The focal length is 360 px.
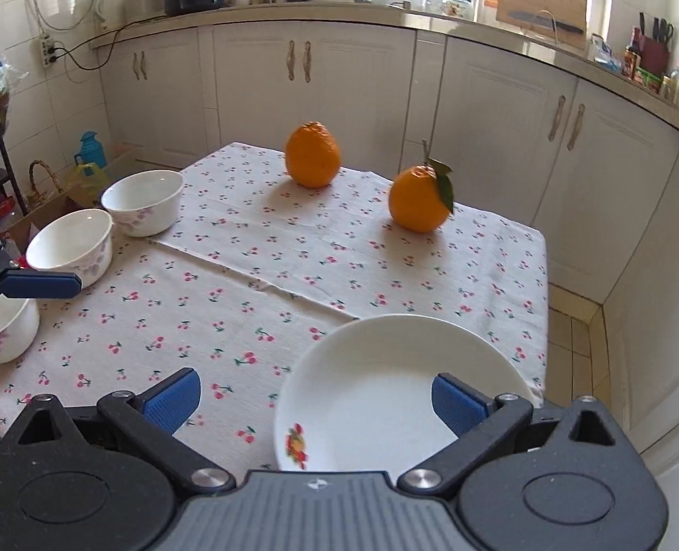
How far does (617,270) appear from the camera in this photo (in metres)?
0.943

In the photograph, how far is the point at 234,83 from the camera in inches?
46.05

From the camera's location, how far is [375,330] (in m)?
0.273

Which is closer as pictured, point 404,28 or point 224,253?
point 224,253

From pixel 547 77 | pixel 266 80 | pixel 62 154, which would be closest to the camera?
pixel 547 77

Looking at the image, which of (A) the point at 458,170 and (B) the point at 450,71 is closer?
(B) the point at 450,71

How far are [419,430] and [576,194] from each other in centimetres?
99.0

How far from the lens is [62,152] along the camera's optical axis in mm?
1359

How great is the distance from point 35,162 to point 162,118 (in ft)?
2.091

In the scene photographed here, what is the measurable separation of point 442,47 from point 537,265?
0.743 metres

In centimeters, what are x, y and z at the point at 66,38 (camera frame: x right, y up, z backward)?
(-128.1, 117.7, -107.4)

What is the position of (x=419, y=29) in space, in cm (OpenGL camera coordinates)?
(23.3, 68.6, -81.9)

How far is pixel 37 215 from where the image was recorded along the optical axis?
83.3 cm

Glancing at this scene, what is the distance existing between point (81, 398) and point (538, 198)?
115.4cm

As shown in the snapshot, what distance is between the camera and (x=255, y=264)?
0.377 m

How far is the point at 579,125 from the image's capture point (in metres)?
0.776

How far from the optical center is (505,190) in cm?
100.6
